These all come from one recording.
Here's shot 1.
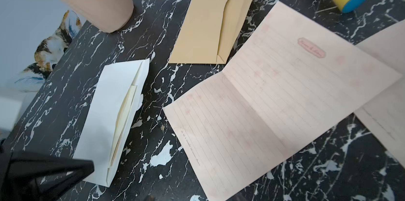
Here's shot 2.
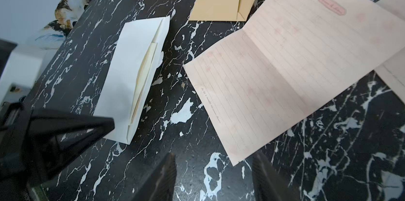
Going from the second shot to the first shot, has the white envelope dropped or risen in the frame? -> dropped
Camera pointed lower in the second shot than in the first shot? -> yes
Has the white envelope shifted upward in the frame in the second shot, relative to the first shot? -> yes
